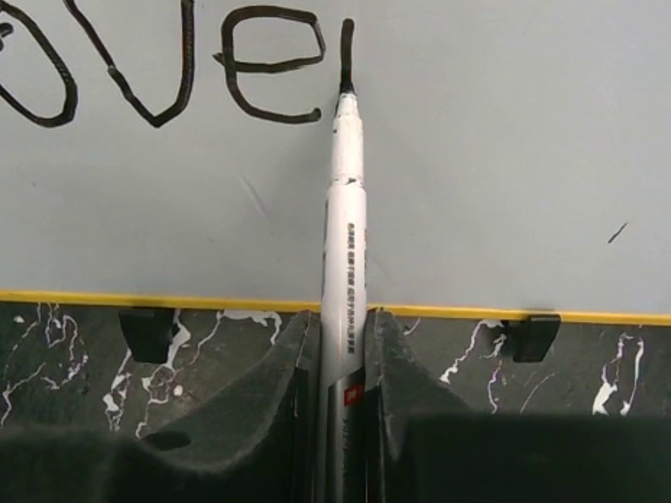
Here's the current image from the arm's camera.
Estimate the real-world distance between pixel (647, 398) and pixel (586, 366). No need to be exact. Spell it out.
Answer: three centimetres
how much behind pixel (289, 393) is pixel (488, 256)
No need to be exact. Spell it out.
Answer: thirteen centimetres
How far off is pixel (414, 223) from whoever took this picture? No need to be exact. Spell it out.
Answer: twenty-one centimetres
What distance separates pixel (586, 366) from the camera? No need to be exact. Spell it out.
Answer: twenty-eight centimetres
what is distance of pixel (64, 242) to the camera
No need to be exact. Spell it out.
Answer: twenty-two centimetres
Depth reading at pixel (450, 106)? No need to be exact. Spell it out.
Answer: seventeen centimetres
